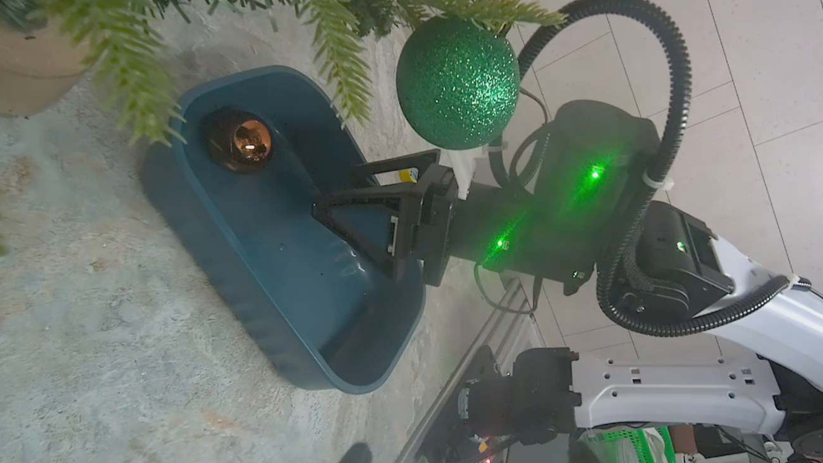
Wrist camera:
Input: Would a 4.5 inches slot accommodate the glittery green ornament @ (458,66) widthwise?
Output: Yes
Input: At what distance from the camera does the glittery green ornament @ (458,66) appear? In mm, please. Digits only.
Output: 173
